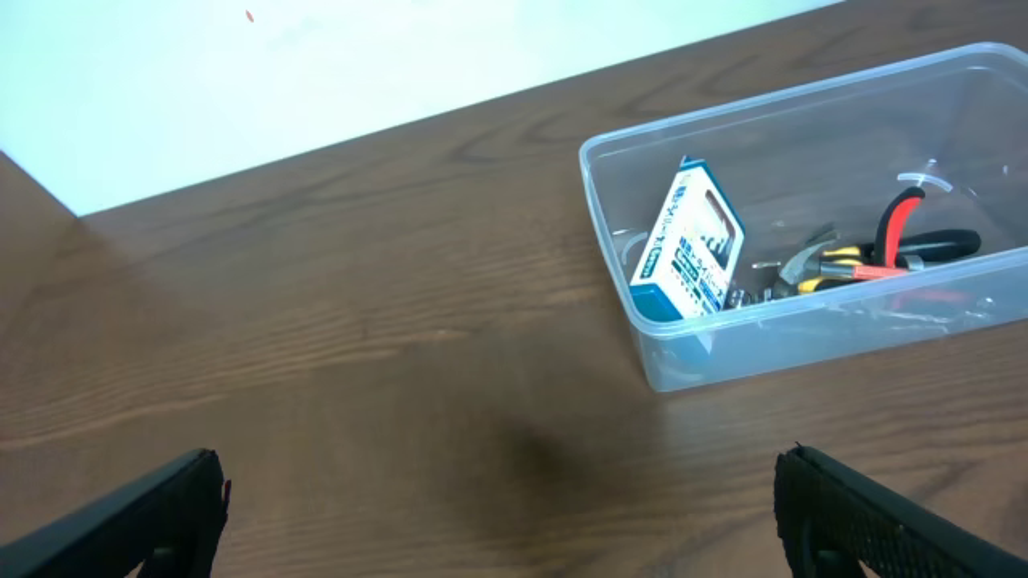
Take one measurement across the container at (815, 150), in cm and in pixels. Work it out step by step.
Actual size ~ 19.6 cm
Edge pixels: (798, 87), (858, 352)
Size in pixels = sqrt((858 - 798)**2 + (352 - 87)**2) = 272 px
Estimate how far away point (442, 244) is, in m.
0.507
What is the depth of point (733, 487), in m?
0.317
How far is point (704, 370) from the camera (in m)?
0.335
